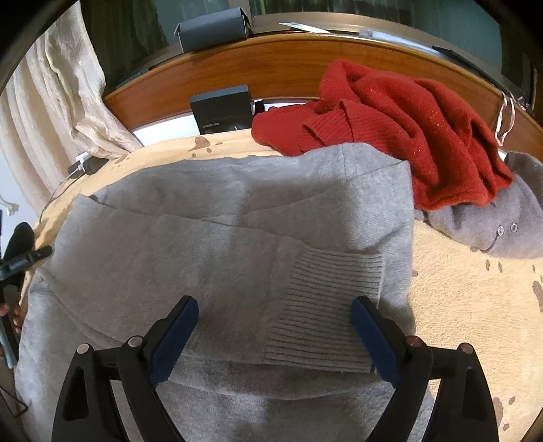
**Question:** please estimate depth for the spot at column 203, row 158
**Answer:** 26.7 centimeters

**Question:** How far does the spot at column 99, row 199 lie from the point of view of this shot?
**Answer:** 23.4 centimeters

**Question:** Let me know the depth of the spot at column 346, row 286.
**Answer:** 11.3 centimeters

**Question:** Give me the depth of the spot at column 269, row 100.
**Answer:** 28.3 centimeters

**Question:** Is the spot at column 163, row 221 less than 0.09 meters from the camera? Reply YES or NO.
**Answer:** NO

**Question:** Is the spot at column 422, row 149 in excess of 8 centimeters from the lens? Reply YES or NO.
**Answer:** YES

